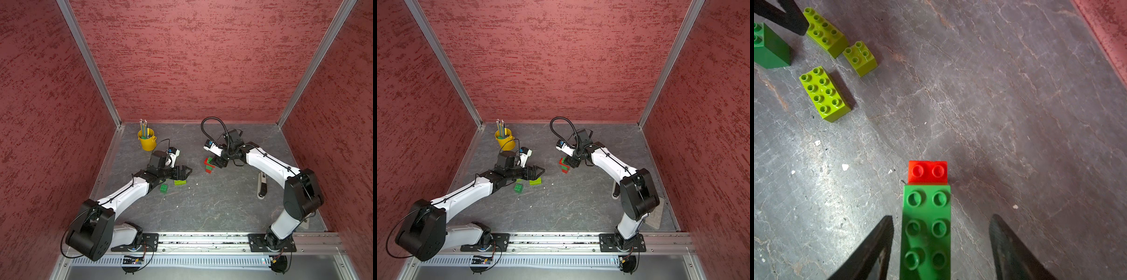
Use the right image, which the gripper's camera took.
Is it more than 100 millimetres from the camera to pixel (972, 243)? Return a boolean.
true
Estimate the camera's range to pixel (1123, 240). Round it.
Maybe 24 centimetres.
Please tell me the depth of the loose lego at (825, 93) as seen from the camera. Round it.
Close to 20 centimetres.
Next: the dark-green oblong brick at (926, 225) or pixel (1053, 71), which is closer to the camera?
The dark-green oblong brick at (926, 225) is nearer.
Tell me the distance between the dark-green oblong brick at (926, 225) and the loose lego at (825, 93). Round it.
21 centimetres
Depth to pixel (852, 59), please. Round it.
Estimated at 21 centimetres.
